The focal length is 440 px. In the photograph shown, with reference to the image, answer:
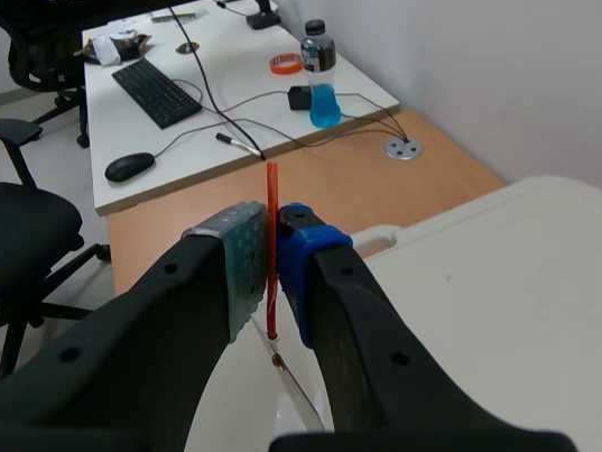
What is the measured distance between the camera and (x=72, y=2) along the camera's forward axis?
109.5 cm

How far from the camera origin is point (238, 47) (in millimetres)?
1338

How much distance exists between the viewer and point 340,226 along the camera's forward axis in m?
0.773

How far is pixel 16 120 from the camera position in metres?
1.289

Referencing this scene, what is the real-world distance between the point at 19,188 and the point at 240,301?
61.32 inches

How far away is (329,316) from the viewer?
88 millimetres

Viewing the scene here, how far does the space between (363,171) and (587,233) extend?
491 millimetres

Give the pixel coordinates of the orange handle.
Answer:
[271, 192]

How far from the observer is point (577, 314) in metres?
0.360

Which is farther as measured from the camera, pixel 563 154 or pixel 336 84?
pixel 336 84

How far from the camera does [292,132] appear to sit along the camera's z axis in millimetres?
971

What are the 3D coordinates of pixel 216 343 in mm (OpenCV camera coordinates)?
(-19, 27, 103)

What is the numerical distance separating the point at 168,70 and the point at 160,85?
0.127m

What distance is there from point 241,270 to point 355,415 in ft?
0.173

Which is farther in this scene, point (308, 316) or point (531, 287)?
point (531, 287)

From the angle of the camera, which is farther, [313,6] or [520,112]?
[313,6]

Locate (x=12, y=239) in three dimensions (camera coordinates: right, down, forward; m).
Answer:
(-0.795, 0.037, 1.224)

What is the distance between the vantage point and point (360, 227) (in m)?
0.764
